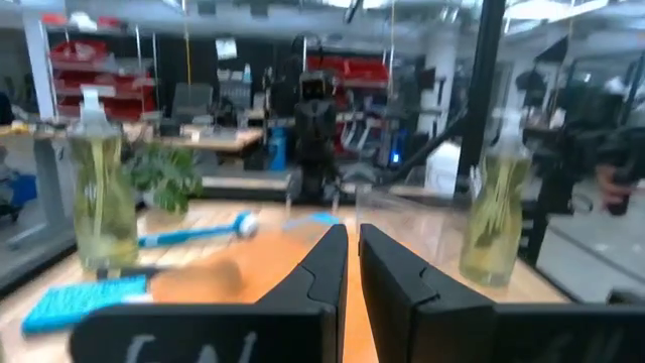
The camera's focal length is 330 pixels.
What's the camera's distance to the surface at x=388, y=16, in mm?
Approx. 4609 millimeters
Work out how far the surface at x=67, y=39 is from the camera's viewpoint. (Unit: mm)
Approx. 4076 millimeters
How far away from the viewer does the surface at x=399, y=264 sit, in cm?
Approx. 7.6 centimeters
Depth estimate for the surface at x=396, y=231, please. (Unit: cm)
Approx. 52.7 centimeters
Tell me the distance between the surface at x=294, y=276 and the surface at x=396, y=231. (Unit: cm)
Approx. 47.6 centimeters
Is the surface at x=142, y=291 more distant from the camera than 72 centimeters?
No
